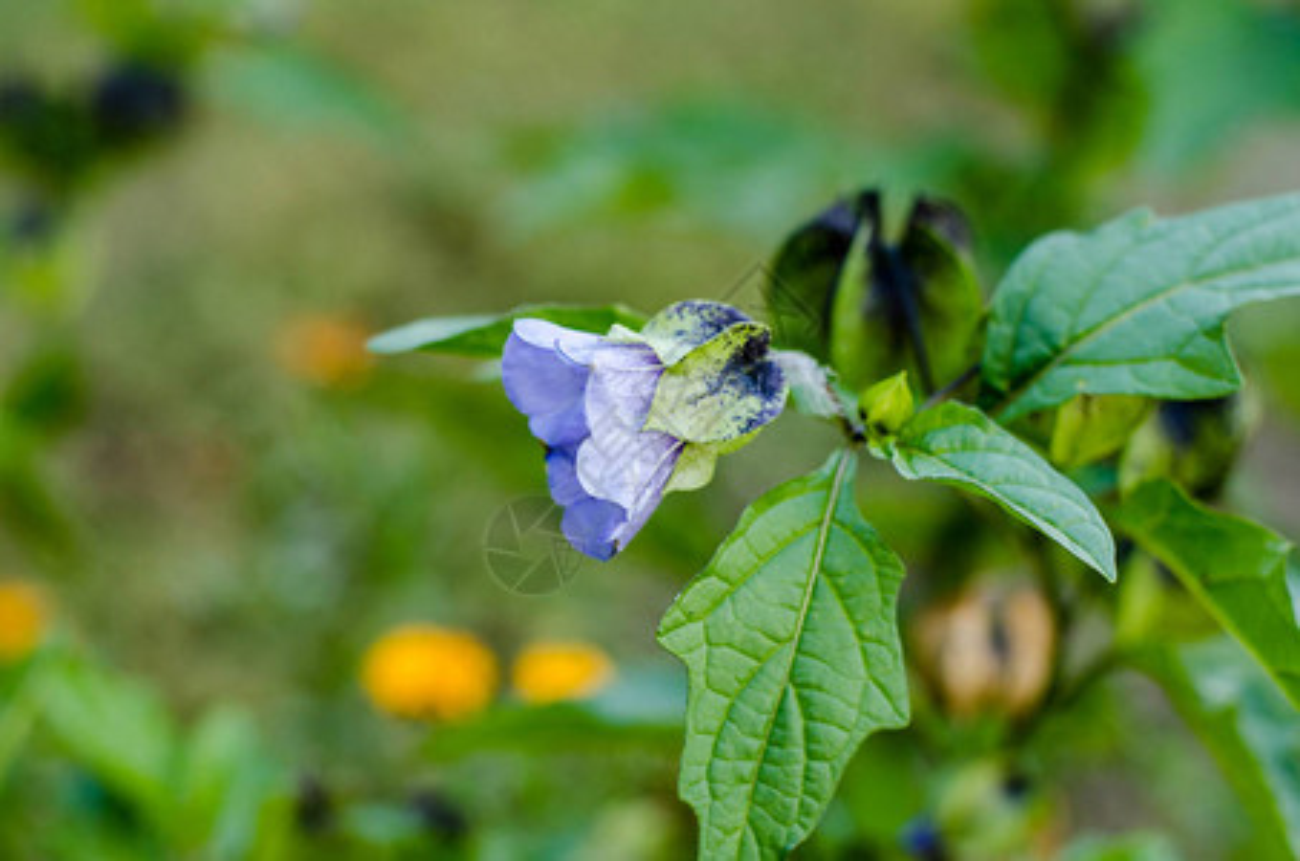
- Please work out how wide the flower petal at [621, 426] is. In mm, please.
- Approximately 11 mm.
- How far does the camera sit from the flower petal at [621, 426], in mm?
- Approximately 269 mm.
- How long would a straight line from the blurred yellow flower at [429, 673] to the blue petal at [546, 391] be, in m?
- Approximately 0.306 m.
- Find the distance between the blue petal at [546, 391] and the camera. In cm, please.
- Approximately 27.2 cm.
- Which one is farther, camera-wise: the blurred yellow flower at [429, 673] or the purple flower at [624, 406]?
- The blurred yellow flower.
